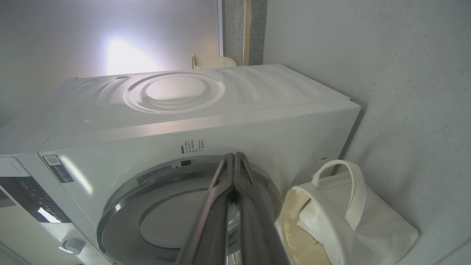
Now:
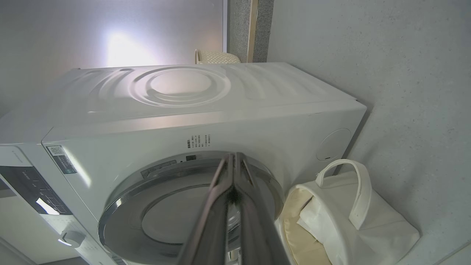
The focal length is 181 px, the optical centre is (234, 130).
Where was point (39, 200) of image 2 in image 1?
[40, 209]
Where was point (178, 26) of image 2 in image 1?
[174, 32]
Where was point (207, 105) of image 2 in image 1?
[200, 110]
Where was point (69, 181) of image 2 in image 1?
[66, 189]
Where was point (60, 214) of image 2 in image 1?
[60, 222]
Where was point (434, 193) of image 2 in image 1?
[431, 191]
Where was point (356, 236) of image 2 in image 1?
[353, 236]
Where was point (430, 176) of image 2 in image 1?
[427, 174]
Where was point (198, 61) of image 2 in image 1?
[195, 66]
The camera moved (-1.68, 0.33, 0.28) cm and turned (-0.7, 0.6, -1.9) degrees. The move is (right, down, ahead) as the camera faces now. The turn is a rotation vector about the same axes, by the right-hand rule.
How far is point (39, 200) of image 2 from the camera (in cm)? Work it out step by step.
Match in image 1: (40, 209)
Lens distortion: too large to triangulate
Estimated depth ≈ 31.3 cm
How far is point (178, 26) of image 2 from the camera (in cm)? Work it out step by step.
Match in image 1: (174, 32)
Lens distortion: small
With the camera's turn undone = (174, 32) rotated by (0.7, -0.6, 1.9) degrees = (175, 27)
Disparity in x = 175 − 178 = -3 px, too small to triangulate
Estimated depth ≈ 96.0 cm
